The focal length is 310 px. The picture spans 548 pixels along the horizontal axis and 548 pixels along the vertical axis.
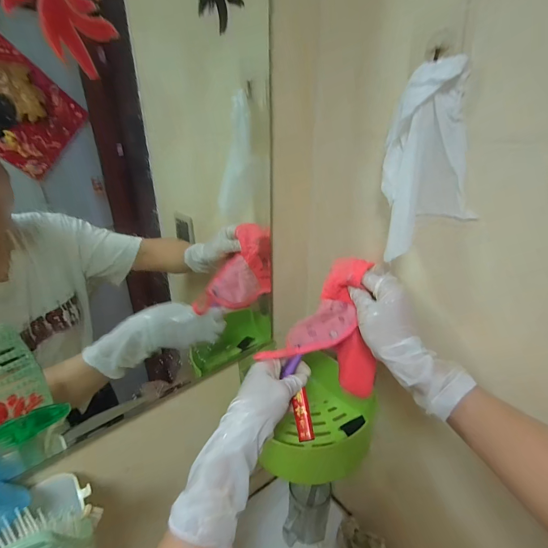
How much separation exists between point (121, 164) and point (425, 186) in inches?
55.29

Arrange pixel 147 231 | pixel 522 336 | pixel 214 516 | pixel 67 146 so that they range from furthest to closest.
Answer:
pixel 147 231 → pixel 67 146 → pixel 522 336 → pixel 214 516

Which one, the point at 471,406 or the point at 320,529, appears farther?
the point at 320,529

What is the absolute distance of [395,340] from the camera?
0.331 m

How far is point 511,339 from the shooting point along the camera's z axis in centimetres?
31.9

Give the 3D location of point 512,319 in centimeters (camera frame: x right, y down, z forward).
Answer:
(24.0, 4.6, 31.6)

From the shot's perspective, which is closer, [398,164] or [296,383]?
[398,164]

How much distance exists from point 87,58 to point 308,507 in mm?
716

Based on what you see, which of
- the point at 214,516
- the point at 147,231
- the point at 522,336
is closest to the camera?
the point at 214,516

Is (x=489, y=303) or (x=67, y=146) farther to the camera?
(x=67, y=146)

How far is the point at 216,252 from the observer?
0.580m

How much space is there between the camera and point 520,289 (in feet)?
1.012

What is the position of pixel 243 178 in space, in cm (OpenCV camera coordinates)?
(-5.0, -15.9, 52.4)

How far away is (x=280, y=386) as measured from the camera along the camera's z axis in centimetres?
34.6

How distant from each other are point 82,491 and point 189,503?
0.140 m

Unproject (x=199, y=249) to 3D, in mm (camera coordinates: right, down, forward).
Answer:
(-143, -48, 607)

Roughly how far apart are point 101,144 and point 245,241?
1159 millimetres

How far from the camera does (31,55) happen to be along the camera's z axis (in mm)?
1082

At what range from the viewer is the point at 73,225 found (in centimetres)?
74.1

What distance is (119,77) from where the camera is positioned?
49.04 inches

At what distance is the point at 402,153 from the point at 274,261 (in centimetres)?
22.4

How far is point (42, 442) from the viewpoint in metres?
0.377

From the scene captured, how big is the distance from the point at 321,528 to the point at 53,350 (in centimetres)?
66.9
